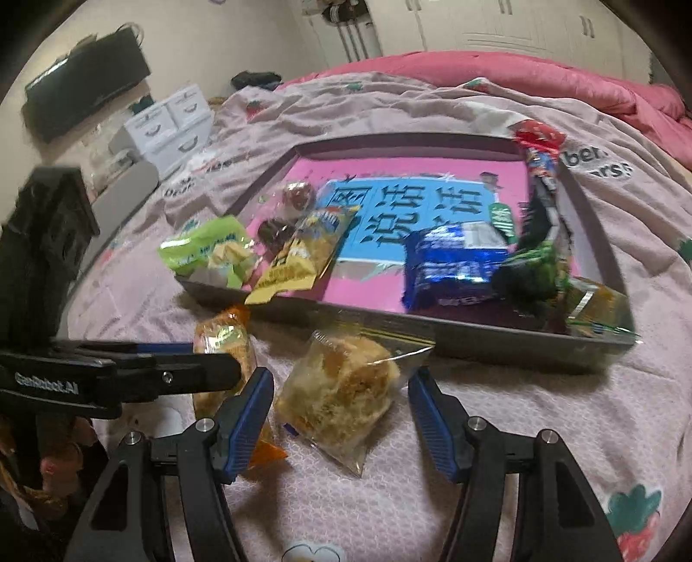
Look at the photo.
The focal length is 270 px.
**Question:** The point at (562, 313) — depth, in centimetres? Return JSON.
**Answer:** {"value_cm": 9.6}

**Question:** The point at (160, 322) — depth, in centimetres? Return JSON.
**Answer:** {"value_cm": 19.6}

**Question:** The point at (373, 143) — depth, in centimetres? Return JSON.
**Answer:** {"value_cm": 26.4}

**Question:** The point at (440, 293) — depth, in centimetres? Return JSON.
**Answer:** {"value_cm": 12.6}

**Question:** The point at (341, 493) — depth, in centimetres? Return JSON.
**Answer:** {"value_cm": 9.9}

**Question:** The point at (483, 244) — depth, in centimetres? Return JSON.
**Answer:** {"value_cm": 12.8}

